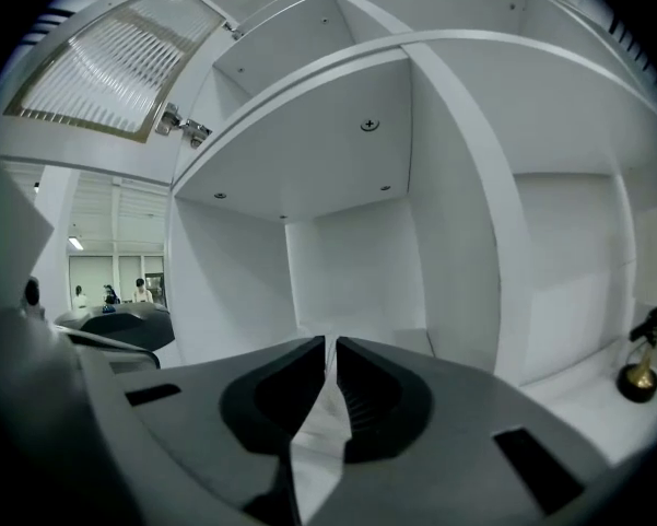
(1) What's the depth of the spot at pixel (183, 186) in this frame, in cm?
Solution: about 13.7 centimetres
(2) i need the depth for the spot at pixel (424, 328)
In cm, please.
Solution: about 26.0 centimetres
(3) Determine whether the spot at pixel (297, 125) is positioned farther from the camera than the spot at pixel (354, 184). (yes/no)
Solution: no
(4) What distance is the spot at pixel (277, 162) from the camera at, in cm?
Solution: about 13.9 centimetres
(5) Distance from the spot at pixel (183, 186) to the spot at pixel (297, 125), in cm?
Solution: about 14.4 centimetres
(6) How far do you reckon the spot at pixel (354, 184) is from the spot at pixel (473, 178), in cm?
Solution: about 17.2 centimetres
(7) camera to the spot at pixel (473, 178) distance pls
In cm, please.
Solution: about 5.1 centimetres
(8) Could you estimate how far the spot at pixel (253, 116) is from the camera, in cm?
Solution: about 9.0 centimetres
